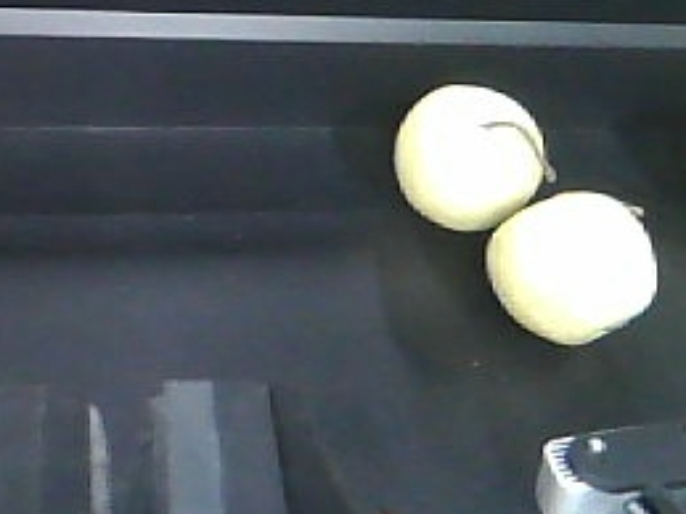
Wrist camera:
### Is the spot at pixel x=22, y=215 nearer than 1000 millimetres to the camera or not?
a: Yes
b: No
a: Yes

### What's the distance to the spot at pixel x=99, y=496 from the camera position?
a: 142 millimetres
b: 99 millimetres
b: 99 millimetres

### Report the depth value at the spot at pixel x=557, y=279.
a: 324 millimetres
b: 686 millimetres
b: 686 millimetres

### Can you see whether the spot at pixel x=395, y=282 or the spot at pixel x=88, y=502 is farther from the camera?
a: the spot at pixel x=88, y=502
b: the spot at pixel x=395, y=282
b: the spot at pixel x=395, y=282

### How far back from the lens is the spot at pixel x=393, y=499?
a: 630 millimetres
b: 1370 millimetres
a: 630 millimetres

